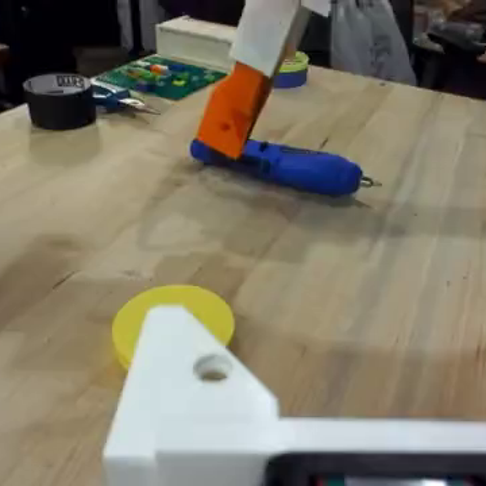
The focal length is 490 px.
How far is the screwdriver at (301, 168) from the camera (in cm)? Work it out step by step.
Real size ~ 23.2 cm
Endpoints: (191, 149), (380, 183)
Size in pixels = sqrt((380 - 191)**2 + (183 - 149)**2) = 192 px
Distance from the camera = focal length * real size / size in pixels = 490 * 23.2 / 192 = 59.2 cm
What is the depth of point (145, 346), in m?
0.134
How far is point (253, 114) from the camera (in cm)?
37.7
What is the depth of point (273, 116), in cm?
75.1
